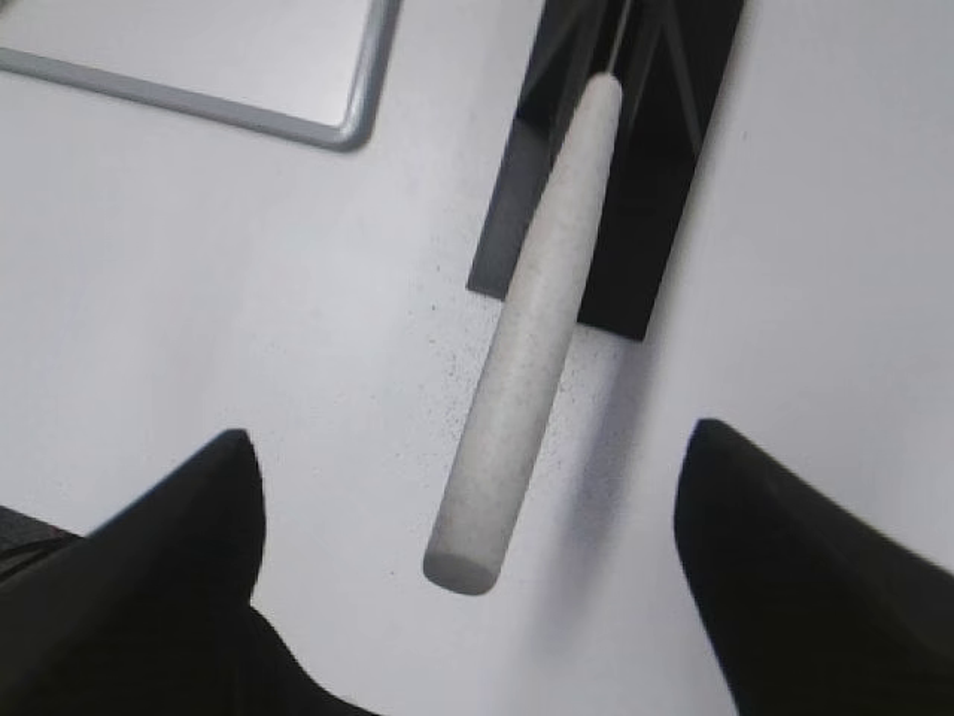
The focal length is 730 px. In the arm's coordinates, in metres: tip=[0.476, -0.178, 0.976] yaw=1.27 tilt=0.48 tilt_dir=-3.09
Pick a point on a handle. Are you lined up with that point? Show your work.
Handle: pixel (529, 343)
Where the gripper would land: (505, 444)
Offset right in the picture ~ 0.005 m
Offset up in the picture ~ 0.024 m
Picture right, in the arm's axes = (cos(yaw), sin(yaw)) = (cos(1.27), sin(1.27)) = (0.296, 0.955)
Picture up, in the arm's axes = (-sin(yaw), cos(yaw)) = (-0.955, 0.296)
Move = offset right * picture right + offset up * picture up = 0.005 * (0.296, 0.955) + 0.024 * (-0.955, 0.296) = (-0.021, 0.012) m
New position = tip + move = (0.476, -0.178) + (-0.021, 0.012) = (0.455, -0.166) m
Distance to move = sqrt((-0.021)**2 + 0.012**2) = 0.024 m
Lined up (within 0.02 m)? 0.024 >= 0.02, so no
